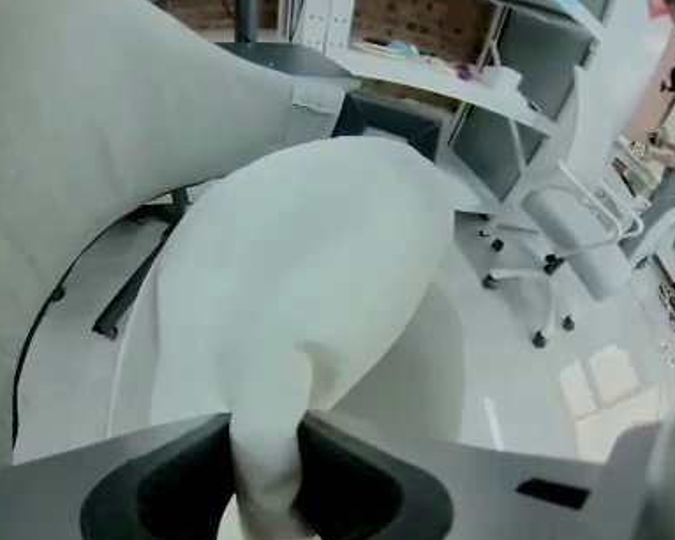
Input: what is distance between pixel [455, 277] and pixel [235, 147]
I need it in cm. Roughly is fine. Reply in plain English.
Output: Pixel [455, 277] and pixel [235, 147] are 97 centimetres apart.
Input: what is distance between pixel [222, 110] and pixel [143, 256]
I need it in cm. Roughly is fine. Reply in plain English.
Output: Pixel [222, 110] and pixel [143, 256] are 69 centimetres apart.
Input: what is distance between pixel [341, 127] and pixel [180, 75]
I need it in cm. Roughly is fine. Reply in plain English.
Output: Pixel [341, 127] and pixel [180, 75] are 18 centimetres apart.
